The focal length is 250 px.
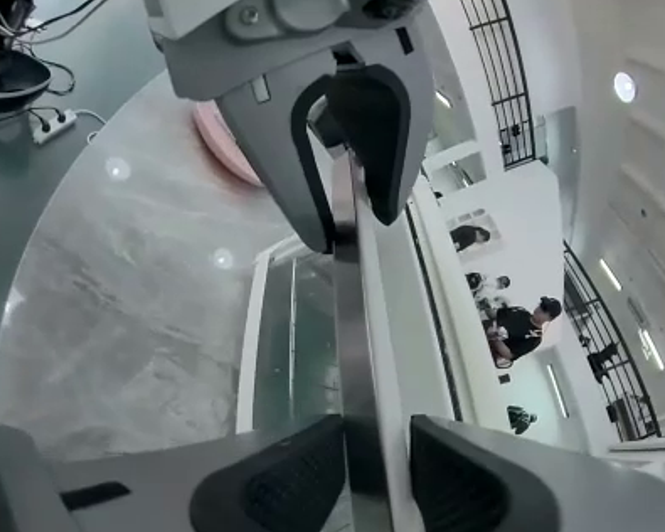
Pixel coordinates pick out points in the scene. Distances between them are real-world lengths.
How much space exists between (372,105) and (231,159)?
323 mm

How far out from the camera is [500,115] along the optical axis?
3.88m

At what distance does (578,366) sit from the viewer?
2.98 metres

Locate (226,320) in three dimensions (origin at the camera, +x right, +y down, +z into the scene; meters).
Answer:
(-0.133, 0.066, 0.309)

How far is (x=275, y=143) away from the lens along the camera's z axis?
103 millimetres

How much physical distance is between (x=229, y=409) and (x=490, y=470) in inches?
11.36

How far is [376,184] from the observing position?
0.15 m

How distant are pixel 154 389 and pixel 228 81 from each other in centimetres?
25.4

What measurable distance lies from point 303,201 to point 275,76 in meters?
0.06

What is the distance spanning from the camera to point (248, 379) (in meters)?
0.27

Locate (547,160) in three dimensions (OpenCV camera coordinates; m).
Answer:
(4.445, -2.395, 4.079)

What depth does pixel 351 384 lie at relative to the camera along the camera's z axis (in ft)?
0.34

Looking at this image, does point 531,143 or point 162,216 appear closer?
point 162,216

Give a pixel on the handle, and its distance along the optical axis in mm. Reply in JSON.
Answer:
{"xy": [376, 335], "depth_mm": 112}

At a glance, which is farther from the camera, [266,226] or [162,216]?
[266,226]

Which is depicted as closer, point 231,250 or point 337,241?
point 337,241

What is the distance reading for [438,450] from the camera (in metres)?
0.06

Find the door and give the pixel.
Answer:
(290, 335)

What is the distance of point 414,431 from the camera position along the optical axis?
3.18 inches
